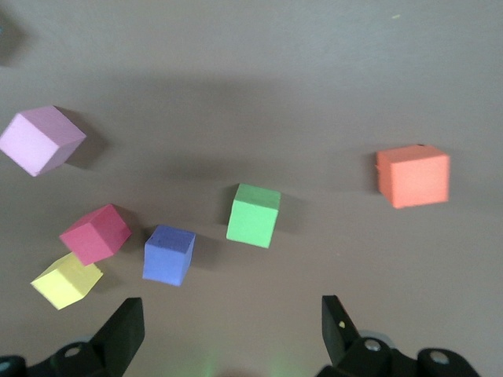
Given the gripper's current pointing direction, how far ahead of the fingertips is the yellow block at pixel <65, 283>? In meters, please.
Around 0.297 m to go.
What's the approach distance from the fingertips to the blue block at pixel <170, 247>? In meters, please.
Close to 0.271 m.
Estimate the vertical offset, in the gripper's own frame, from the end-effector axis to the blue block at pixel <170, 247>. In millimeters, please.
The gripper should go 55 mm down.
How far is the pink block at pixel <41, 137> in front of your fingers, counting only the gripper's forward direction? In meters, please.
0.230 m along the approach axis.
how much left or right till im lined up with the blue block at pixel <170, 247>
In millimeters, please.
That's 107 mm left.
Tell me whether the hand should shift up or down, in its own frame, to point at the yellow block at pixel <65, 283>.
Move the gripper down.
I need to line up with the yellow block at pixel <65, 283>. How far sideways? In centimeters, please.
I'd say 28.0 cm left.
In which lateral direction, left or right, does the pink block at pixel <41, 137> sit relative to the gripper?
left
